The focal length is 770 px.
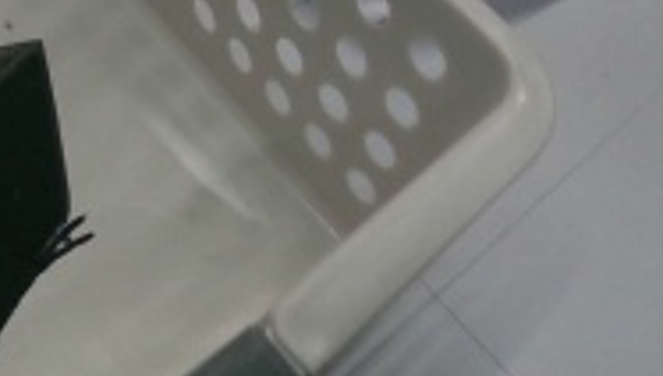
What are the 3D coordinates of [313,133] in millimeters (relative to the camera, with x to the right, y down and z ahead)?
(-4, -13, 181)

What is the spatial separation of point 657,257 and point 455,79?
0.363ft

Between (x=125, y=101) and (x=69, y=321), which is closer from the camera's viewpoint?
(x=69, y=321)

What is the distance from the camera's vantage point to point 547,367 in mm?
191

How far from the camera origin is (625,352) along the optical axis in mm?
197

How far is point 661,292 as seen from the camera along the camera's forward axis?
0.679 feet

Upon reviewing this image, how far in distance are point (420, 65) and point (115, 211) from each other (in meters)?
0.09

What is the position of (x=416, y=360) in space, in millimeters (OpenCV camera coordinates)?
(21, 41, 187)

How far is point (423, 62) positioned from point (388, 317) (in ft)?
0.24

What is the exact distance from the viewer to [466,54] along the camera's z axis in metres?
0.13

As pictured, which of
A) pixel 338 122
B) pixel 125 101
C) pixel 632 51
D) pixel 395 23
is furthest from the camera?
pixel 632 51

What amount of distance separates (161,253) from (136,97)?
0.04 m

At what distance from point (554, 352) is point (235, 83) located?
106mm

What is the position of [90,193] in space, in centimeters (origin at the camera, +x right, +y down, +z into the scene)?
(-5.7, 0.1, 19.0)

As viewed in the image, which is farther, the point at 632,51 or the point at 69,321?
the point at 632,51

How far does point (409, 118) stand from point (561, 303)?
7.9 centimetres

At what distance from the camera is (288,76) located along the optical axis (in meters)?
0.18

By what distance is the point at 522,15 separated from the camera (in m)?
0.25

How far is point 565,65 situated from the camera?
24.1 cm

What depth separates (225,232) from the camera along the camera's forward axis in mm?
191

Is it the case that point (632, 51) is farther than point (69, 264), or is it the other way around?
point (632, 51)

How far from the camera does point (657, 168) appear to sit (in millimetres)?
228

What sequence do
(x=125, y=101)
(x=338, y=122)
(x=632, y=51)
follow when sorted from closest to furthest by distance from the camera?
(x=338, y=122) < (x=125, y=101) < (x=632, y=51)
